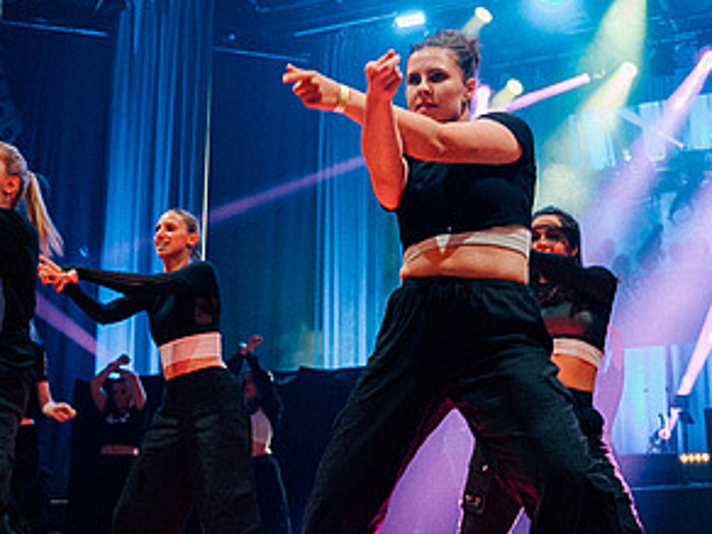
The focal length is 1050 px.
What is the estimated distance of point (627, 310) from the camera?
14179 mm

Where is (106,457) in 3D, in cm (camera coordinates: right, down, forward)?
(-191, 146, 812)

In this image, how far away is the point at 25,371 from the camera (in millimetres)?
4020

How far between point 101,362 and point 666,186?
803 centimetres

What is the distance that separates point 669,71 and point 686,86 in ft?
1.10

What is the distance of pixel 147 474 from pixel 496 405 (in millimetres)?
2453

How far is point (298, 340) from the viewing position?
50.2 feet

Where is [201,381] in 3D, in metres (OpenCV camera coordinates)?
(-0.68, 0.51, 4.66)

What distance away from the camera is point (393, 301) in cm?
287

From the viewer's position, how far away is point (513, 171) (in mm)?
2864

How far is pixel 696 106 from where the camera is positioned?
48.9ft

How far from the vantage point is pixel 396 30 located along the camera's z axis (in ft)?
51.6

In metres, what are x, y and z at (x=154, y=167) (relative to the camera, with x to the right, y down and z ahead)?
(-2.64, -1.32, 14.07)

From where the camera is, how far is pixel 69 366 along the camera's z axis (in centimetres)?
1382

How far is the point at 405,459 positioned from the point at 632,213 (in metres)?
12.4

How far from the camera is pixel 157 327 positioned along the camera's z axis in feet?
15.7

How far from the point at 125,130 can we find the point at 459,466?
821 centimetres
